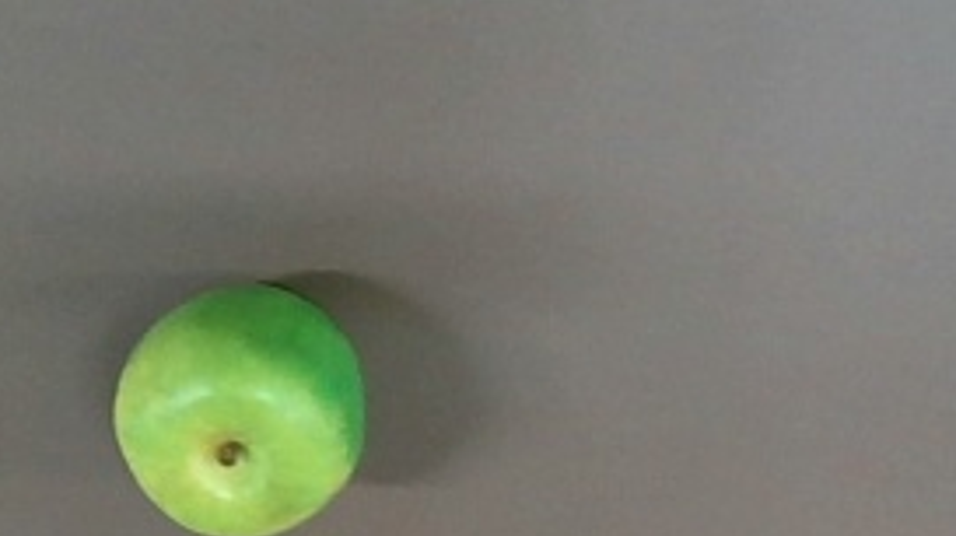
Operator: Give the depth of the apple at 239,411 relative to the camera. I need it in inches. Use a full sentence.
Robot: In this image, the depth of the apple at 239,411 is roughly 16.5 in.
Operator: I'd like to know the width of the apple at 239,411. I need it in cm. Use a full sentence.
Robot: Side to side, the width of the apple at 239,411 is about 7.9 cm.
